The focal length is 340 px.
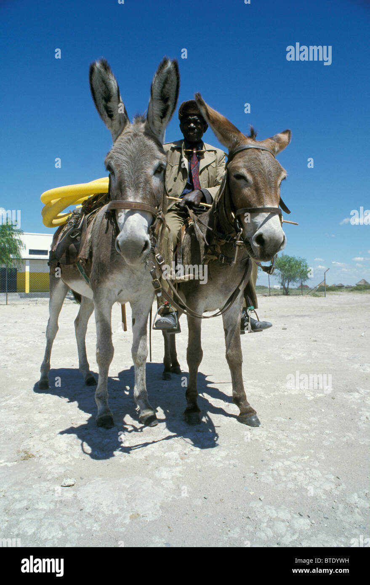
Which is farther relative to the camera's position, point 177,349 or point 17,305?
point 17,305

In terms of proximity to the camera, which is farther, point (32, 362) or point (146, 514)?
point (32, 362)

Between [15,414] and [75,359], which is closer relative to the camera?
[15,414]

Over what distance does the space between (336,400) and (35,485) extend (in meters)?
3.68

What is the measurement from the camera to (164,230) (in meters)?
3.51

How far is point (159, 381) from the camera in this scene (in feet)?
18.5

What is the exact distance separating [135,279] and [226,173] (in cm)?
143

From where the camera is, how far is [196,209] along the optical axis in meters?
4.14

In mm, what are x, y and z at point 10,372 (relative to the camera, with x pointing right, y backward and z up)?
(-3037, -5879, -1394)

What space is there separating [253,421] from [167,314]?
1572 millimetres

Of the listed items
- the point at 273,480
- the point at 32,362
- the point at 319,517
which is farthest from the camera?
the point at 32,362

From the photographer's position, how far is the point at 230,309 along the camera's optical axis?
4148 millimetres

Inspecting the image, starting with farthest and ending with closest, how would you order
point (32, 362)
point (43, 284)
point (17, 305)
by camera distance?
1. point (43, 284)
2. point (17, 305)
3. point (32, 362)

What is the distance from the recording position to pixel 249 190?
2832mm

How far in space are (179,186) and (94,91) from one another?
162 cm

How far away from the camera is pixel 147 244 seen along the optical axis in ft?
8.61

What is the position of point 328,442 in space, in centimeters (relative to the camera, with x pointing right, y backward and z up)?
(144, -339, -151)

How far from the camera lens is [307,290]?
37.9 meters

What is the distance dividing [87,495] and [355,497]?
2.00m

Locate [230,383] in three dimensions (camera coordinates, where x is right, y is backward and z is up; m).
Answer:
(0.73, -5.48, -1.47)

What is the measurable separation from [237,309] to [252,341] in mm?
4784

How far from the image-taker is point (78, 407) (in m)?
4.48

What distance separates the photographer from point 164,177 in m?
3.19
